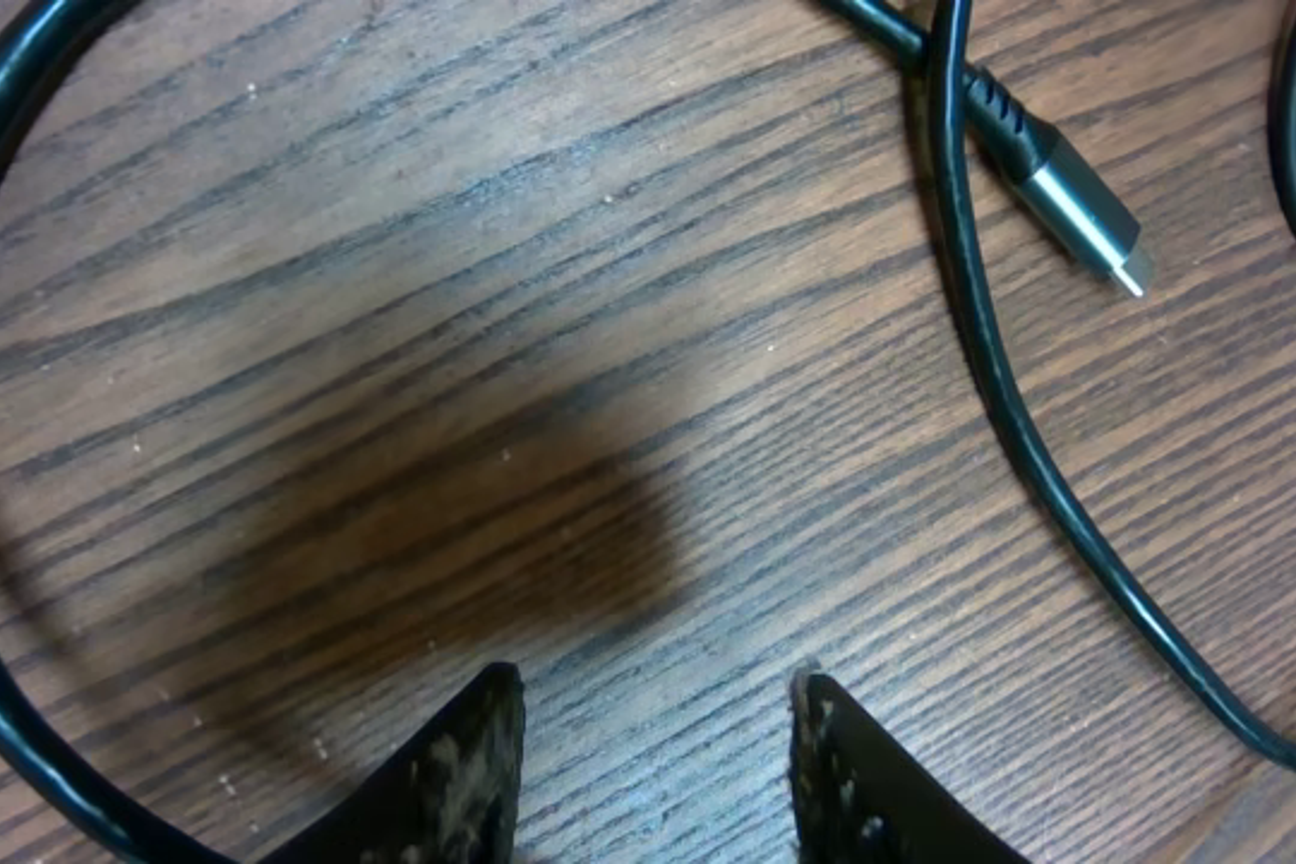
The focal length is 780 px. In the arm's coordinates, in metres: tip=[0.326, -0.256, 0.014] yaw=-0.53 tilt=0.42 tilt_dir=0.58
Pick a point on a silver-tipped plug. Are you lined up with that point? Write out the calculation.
Silver-tipped plug: pixel (1081, 212)
Going straight down, the gripper lands at: (635, 649)
Gap right in the image ≈ 0.065 m
Gap up in the image ≈ 0.065 m
Image right, in the arm's axes = (cos(yaw), sin(yaw)) = (cos(-0.53), sin(-0.53)) = (0.863, -0.506)
Image up, in the arm's axes = (-sin(yaw), cos(yaw)) = (0.506, 0.863)
Move = gap right * image right + gap up * image up = 0.065 * (0.863, -0.506) + 0.065 * (0.506, 0.863) = (0.089, 0.023) m
Target = tip + move = (0.326, -0.256) + (0.089, 0.023) = (0.415, -0.233) m
Length of the move = sqrt(0.089^2 + 0.023^2) = 0.092 m
Lined up (within 0.02 m)? 0.092 >= 0.02, so no
